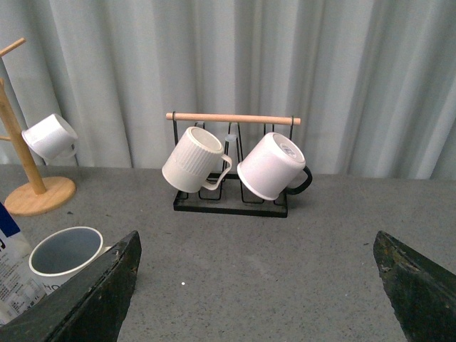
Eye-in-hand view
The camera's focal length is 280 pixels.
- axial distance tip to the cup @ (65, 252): 20.0 centimeters
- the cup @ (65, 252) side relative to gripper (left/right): Left
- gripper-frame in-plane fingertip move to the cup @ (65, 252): Left: 22.9 centimeters, down: 21.2 centimeters
